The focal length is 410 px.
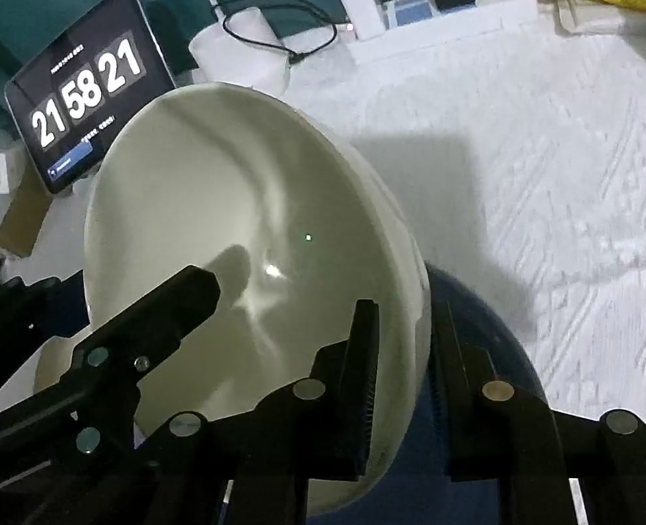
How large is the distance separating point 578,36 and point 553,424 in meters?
0.347

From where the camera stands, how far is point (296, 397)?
0.264 ft

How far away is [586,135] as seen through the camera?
0.218 meters

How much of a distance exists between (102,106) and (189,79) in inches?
4.74

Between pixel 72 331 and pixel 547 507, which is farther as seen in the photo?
pixel 72 331

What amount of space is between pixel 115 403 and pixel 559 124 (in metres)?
0.286

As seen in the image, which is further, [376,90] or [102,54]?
[102,54]

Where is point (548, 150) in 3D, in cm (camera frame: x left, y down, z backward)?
(-14.6, -7.1, -22.6)

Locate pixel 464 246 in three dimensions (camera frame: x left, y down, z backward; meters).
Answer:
(-0.081, -0.008, -0.223)

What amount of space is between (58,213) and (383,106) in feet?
1.441

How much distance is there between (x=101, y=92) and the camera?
393 millimetres

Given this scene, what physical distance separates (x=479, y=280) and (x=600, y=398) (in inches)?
3.67

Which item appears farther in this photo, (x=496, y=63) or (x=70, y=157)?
(x=70, y=157)

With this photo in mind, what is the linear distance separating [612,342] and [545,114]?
168 millimetres

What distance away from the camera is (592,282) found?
0.180m

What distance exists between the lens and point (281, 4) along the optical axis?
371mm

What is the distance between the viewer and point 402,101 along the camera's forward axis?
0.300 m

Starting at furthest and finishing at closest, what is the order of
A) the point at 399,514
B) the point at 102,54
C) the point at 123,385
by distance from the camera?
the point at 102,54 → the point at 399,514 → the point at 123,385

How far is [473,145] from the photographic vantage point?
253 mm

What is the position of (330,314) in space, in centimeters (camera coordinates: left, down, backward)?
(-0.2, 1.9, -14.5)

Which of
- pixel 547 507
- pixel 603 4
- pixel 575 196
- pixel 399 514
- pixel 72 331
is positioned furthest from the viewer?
pixel 603 4

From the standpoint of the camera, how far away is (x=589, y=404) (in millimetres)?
156

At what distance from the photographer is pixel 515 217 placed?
217 millimetres
